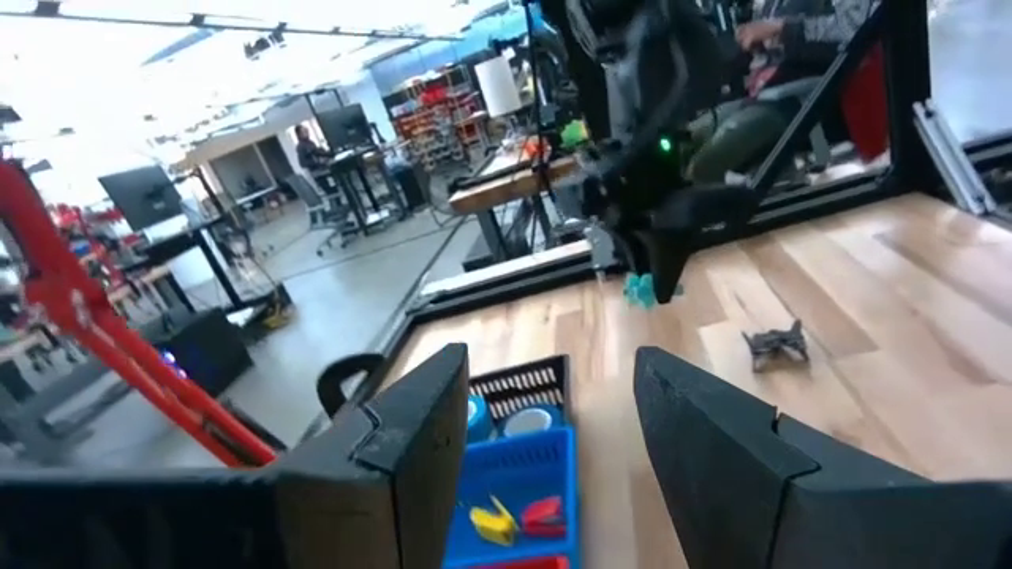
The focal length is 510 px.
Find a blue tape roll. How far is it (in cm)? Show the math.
Pixel: (532, 413)
Opposite edges: (504, 424), (560, 414)
Size in the image = sqrt((560 - 504)**2 + (424 - 414)**2) = 57 px
True size ~ 5.6 cm
Distance = focal length * true size / size in the image = 510 * 5.6 / 57 = 50.1 cm
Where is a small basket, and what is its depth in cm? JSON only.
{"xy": [514, 388], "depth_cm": 52.0}
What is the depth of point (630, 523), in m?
0.374
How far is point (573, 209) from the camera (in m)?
0.415
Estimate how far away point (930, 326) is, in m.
0.441
